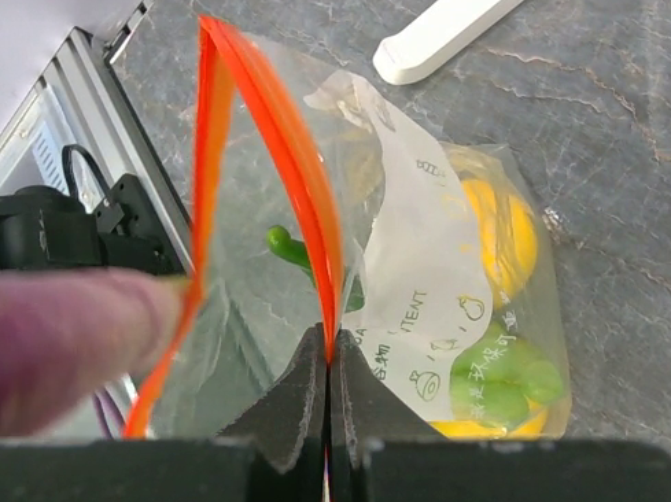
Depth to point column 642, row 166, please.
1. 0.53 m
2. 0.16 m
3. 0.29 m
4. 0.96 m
3. 0.29 m
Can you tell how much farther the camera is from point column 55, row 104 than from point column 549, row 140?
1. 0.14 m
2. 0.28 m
2. 0.28 m
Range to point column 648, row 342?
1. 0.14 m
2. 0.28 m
2. 0.28 m
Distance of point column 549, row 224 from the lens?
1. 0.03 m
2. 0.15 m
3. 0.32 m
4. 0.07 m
3. 0.32 m
